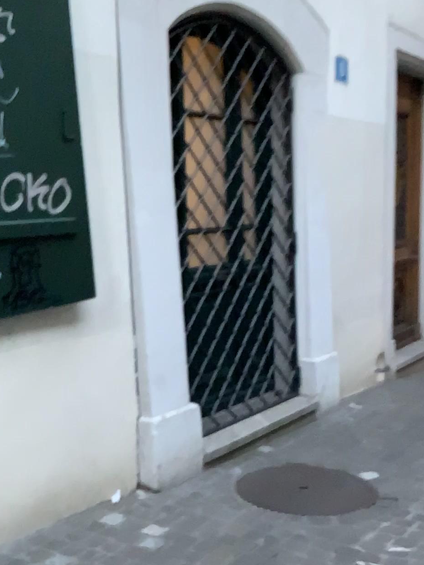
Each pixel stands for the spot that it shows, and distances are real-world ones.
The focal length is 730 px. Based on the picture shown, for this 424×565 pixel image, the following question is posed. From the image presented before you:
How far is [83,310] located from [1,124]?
0.88 meters

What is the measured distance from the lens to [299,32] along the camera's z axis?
4735mm

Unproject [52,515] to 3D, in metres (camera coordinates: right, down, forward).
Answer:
(-0.70, 1.02, 3.20)

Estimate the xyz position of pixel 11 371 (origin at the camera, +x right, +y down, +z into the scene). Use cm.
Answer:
(-82, 37, 302)

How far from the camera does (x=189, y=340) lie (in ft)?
13.6

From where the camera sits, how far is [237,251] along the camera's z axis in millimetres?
4637

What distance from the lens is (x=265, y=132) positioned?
4.82 meters

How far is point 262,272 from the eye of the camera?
473 centimetres

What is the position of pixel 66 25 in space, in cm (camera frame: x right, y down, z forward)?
(-59, -105, 310)

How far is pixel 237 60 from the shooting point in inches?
176

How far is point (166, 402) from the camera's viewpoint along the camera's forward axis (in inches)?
145

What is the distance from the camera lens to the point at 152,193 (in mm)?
3620

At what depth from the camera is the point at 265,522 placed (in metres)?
3.23

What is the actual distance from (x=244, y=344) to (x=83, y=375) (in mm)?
1481

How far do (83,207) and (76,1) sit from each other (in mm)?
863

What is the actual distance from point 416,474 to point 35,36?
2.81 m

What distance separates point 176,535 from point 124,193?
1573 millimetres
